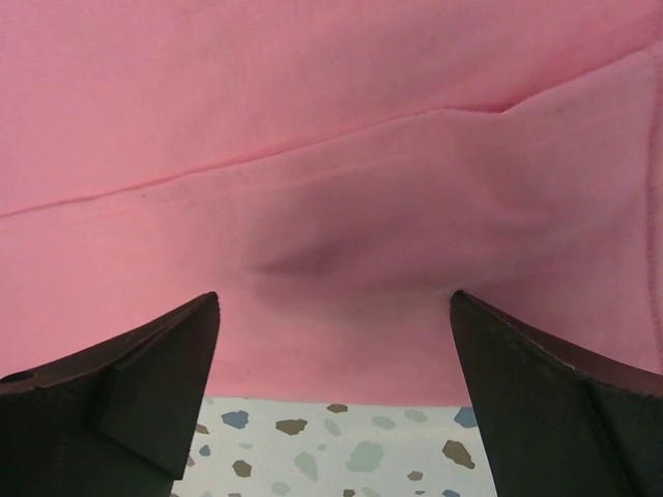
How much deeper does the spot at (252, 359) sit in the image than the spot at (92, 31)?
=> 5.2 cm.
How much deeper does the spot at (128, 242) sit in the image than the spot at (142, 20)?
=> 4.6 cm.
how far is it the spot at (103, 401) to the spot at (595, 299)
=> 14.5 cm.
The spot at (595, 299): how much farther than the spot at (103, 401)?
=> 6.0 cm.
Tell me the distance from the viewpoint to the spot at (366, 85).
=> 12.6 cm.
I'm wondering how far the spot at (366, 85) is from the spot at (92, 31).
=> 9.9 cm.
